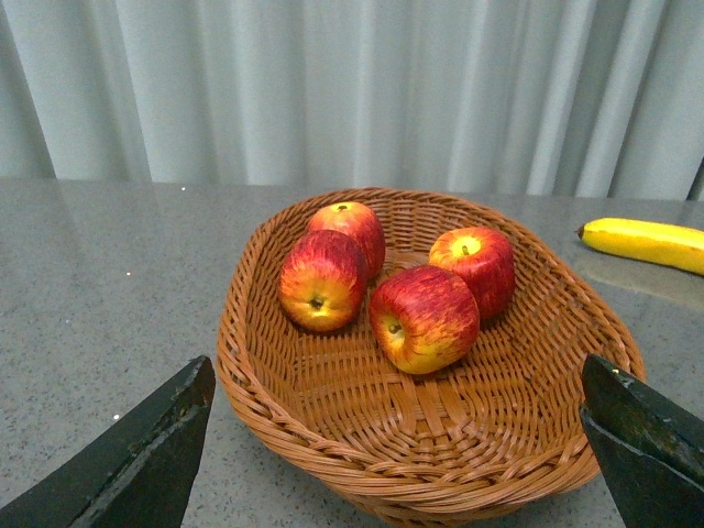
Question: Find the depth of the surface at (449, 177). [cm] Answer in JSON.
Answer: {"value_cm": 65.7}

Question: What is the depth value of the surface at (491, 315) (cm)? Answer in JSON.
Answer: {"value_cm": 32.6}

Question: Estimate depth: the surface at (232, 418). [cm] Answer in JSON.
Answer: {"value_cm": 27.1}

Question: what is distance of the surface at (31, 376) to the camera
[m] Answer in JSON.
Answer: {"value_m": 0.302}

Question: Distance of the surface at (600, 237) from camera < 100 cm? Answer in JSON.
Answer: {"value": true}

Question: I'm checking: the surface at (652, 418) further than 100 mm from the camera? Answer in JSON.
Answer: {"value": false}

